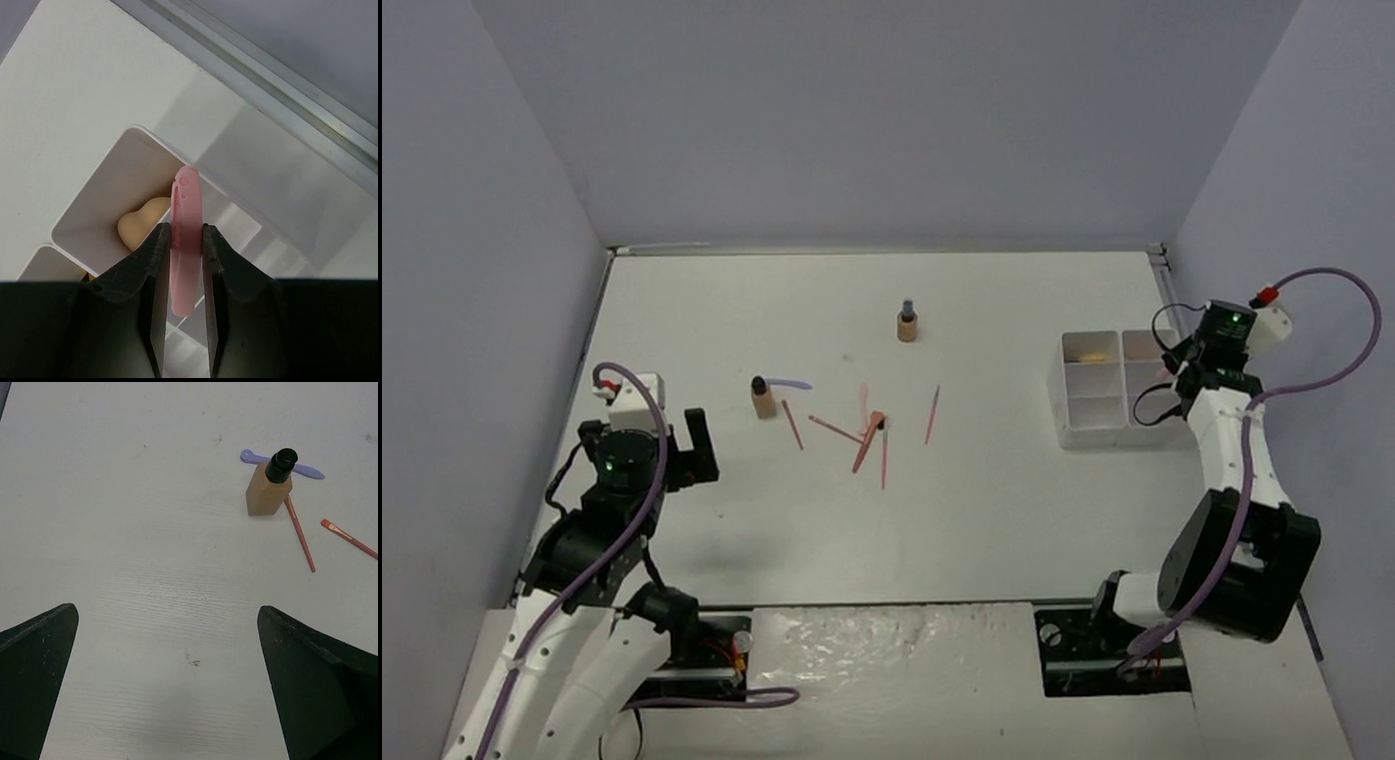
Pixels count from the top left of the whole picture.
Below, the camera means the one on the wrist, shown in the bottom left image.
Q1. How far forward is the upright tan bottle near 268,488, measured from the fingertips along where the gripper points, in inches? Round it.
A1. About 7 in.

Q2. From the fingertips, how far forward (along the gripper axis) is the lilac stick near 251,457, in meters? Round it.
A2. About 0.27 m.

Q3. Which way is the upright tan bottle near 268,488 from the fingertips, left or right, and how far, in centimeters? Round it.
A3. 9 cm to the right.

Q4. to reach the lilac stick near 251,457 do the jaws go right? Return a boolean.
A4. True

